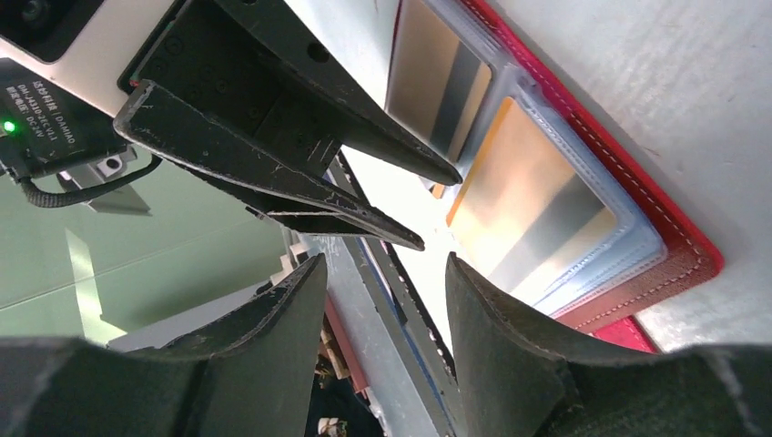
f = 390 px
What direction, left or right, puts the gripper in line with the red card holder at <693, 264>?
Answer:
right
